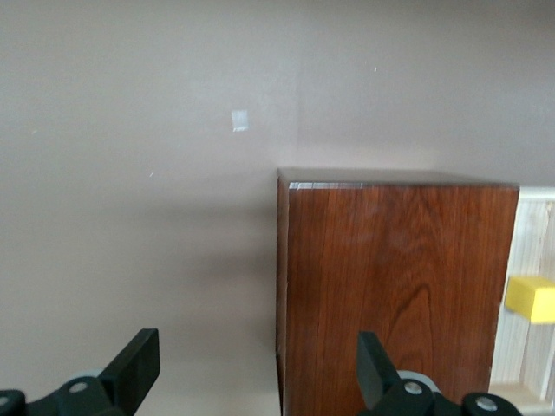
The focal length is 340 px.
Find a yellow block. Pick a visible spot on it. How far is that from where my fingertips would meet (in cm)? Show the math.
Where the fingertips would meet: at (259, 338), depth: about 16.4 cm
Yellow block: at (531, 294), depth: about 45.3 cm
Ahead = object depth - fingertip depth = 45.3 - 16.4 = 28.9 cm
Right of the fingertips: about 35.2 cm
Down from the fingertips: about 5.0 cm
Distance = sqrt(ahead^2 + right^2 + down^2) = sqrt(28.9^2 + 35.2^2 + 5.0^2) = 45.8 cm
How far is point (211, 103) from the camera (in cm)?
52.4
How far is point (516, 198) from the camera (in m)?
0.368
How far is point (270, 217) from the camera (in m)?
0.567
